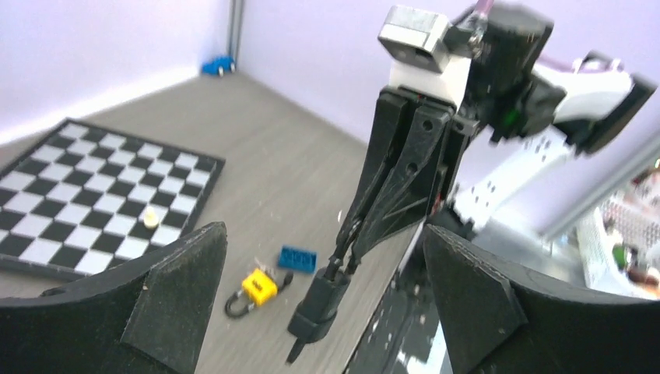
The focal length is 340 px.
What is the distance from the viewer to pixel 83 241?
0.491 metres

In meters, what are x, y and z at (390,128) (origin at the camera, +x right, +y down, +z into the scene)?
(0.045, -0.045, 0.251)

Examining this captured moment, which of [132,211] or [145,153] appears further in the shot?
[145,153]

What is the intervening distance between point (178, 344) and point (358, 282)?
521mm

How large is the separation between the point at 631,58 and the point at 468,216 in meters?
0.424

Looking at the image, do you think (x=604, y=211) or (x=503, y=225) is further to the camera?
(x=604, y=211)

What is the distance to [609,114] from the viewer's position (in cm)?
45.3

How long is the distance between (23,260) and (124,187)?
0.172 meters

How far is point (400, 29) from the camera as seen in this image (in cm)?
21.3

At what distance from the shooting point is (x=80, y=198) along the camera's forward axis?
21.27 inches

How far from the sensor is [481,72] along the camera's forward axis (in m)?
0.277

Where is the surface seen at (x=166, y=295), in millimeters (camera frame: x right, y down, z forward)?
(-47, 31, 95)

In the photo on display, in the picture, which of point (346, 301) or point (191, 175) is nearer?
point (346, 301)

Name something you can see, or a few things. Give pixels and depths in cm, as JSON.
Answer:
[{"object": "blue brick", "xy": [298, 259], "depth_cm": 57.6}, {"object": "key", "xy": [319, 299], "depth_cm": 24.3}, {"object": "small pale pawn", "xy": [150, 220], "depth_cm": 54.3}, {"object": "yellow padlock", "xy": [258, 286], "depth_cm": 51.4}]

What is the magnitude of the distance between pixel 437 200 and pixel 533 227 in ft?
2.359

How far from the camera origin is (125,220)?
1.752 feet

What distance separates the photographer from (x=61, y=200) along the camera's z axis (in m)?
0.528

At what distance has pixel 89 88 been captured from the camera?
0.702 m
